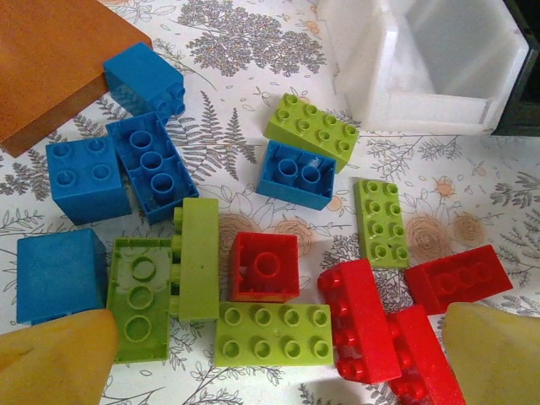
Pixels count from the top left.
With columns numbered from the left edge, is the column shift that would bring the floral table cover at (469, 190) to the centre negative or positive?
negative
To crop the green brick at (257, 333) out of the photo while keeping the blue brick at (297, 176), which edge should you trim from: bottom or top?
bottom
